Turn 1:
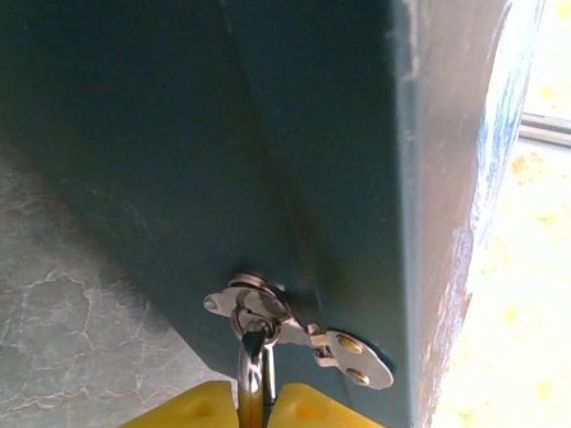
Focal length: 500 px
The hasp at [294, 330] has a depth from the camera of 103 millimeters.
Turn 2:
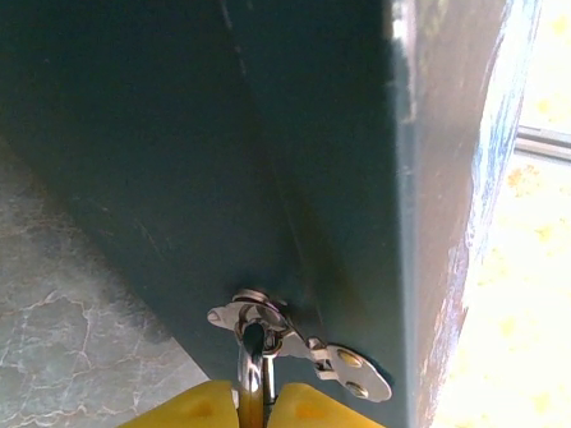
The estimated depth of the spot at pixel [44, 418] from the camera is 136 millimeters.
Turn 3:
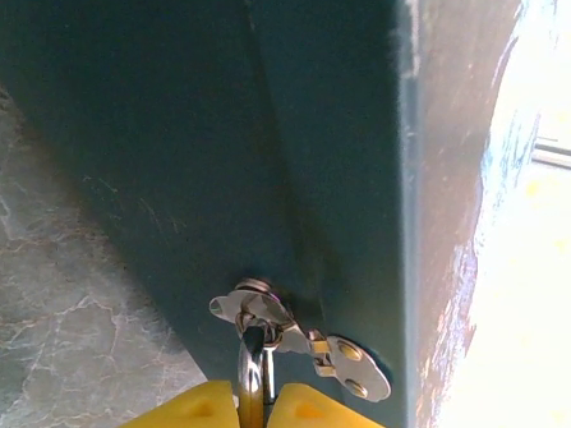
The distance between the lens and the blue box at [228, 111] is 63 millimeters.
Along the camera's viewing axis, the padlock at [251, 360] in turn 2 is 88 millimeters out.
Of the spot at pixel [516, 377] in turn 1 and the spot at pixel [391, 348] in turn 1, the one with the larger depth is the spot at pixel [516, 377] in turn 1.
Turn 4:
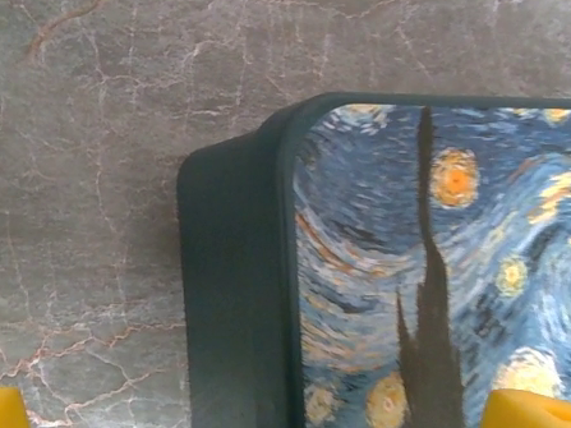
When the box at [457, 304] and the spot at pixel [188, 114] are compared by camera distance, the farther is the spot at pixel [188, 114].
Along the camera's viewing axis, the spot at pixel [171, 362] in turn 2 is 182 millimeters out.
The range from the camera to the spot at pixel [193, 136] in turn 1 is 73 millimeters.
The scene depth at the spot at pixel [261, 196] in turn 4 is 94 millimeters.
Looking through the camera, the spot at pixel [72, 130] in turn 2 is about 85 millimeters away.
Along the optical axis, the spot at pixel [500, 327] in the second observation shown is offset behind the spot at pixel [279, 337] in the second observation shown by 566 millimeters.
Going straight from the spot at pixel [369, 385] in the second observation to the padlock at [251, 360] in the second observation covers 28 millimeters.
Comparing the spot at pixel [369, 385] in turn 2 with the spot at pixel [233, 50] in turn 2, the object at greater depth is the spot at pixel [369, 385] in turn 2.
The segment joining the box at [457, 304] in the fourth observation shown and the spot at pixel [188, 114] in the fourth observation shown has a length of 96 millimeters.
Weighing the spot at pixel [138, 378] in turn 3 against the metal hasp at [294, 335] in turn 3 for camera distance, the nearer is the metal hasp at [294, 335] in turn 3.
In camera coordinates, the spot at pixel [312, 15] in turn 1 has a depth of 50 millimeters.
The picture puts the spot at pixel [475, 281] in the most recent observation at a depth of 109 millimeters.
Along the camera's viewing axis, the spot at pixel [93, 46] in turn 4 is 142 millimeters out.
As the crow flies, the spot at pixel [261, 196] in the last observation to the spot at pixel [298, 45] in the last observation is 97 millimeters.
